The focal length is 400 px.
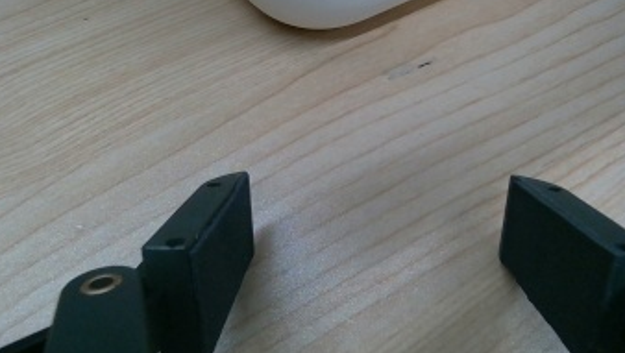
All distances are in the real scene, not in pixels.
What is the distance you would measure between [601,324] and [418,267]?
4.8 centimetres

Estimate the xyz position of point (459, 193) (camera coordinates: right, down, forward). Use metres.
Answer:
(0.042, 0.005, 0.112)

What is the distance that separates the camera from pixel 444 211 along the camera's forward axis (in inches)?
4.33

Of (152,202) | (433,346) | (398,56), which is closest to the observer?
(433,346)

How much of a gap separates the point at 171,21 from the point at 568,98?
5.65 inches

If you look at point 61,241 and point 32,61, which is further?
point 32,61

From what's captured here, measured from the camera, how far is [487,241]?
0.105 meters

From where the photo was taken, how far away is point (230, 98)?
134 mm

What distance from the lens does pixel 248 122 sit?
12.8 cm

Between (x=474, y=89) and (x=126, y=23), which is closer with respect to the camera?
(x=474, y=89)

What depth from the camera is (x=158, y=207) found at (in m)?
0.115

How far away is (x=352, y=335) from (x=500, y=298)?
0.038 m

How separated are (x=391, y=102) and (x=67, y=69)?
11.1cm

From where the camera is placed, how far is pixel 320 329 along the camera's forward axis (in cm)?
9.7

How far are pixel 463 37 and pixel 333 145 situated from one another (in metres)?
0.067

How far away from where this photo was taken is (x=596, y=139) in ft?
0.389

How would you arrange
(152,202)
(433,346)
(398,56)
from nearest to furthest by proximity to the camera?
(433,346) → (152,202) → (398,56)

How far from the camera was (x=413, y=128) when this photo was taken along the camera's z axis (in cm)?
12.4

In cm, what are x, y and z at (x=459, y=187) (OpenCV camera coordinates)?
(4.2, 0.3, 11.3)

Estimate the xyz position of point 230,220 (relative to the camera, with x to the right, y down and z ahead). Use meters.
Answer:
(-0.016, 0.009, 0.082)

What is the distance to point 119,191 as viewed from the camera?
0.118 metres

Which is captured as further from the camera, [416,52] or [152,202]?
[416,52]

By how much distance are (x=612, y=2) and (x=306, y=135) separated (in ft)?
0.441
